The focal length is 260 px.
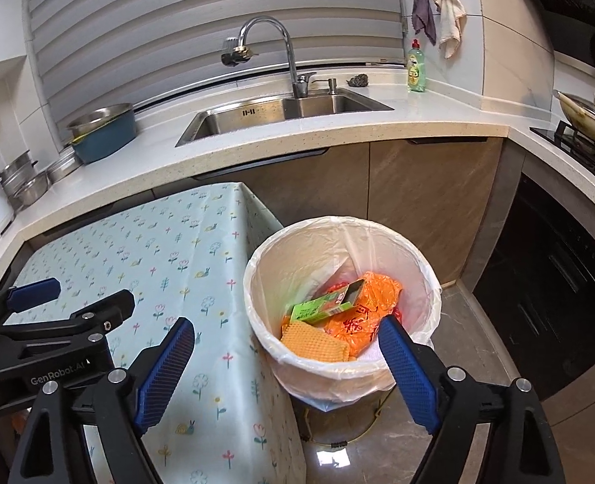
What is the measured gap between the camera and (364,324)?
1.194 feet

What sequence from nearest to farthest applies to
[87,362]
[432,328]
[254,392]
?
[87,362] < [254,392] < [432,328]

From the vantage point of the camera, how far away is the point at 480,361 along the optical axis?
2.650 ft

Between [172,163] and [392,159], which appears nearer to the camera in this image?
[172,163]

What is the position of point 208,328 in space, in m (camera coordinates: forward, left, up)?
(0.265, 0.096, -0.094)

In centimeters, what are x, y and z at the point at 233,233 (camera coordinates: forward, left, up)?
(38.9, 9.5, 1.2)

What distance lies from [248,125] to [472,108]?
2.691 feet

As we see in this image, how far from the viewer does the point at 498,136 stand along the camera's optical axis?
23.16 inches

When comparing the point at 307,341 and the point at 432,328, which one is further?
the point at 307,341

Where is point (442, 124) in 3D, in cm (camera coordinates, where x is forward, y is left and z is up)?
(54.7, -36.4, 29.5)

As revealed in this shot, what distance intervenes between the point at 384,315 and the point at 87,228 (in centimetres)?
66.5

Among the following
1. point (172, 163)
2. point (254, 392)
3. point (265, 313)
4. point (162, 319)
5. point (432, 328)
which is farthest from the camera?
point (172, 163)

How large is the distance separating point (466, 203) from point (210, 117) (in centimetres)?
95.3

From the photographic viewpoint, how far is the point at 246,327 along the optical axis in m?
0.269

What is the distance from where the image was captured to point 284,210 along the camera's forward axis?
25.33 inches

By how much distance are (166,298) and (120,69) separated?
1068 mm

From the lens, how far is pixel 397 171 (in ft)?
2.081

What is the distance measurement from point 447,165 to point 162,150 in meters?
0.770

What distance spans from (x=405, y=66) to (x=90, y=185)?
133.1 centimetres

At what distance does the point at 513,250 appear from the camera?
69.7 centimetres

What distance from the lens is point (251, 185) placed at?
0.579 m

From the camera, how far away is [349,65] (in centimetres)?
96.6

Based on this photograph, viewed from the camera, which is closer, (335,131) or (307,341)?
(307,341)
